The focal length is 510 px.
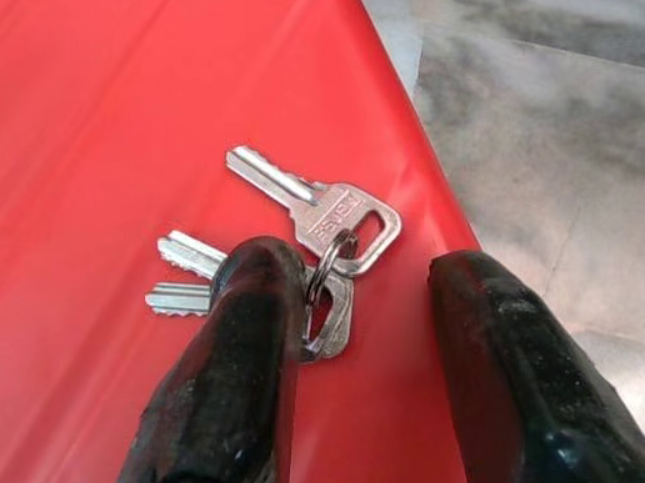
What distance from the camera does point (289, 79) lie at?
0.440ft

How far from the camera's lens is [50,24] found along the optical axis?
0.154m

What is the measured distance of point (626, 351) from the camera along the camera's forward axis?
1.674 ft

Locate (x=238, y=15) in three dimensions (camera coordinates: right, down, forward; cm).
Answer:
(-2.4, -6.5, 14.5)

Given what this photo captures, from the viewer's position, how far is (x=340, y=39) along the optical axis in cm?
14.1

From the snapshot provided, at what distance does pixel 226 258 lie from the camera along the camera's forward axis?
0.313 feet

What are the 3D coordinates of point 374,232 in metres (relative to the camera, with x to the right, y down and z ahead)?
(0.012, -0.002, 0.112)

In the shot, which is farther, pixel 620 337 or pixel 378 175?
pixel 620 337

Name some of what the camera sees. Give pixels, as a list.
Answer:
- ring (319, 281)

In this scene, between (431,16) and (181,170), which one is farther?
(431,16)

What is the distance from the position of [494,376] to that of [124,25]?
0.144 metres

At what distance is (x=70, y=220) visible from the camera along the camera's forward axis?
120 mm

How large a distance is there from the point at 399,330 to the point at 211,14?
4.18 inches

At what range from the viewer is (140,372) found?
0.104 metres

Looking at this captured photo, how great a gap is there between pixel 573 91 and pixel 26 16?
2.091 feet

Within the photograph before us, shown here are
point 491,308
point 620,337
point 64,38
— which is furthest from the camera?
point 620,337

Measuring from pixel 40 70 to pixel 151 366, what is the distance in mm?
97

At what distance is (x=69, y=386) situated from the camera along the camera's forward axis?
4.14 inches
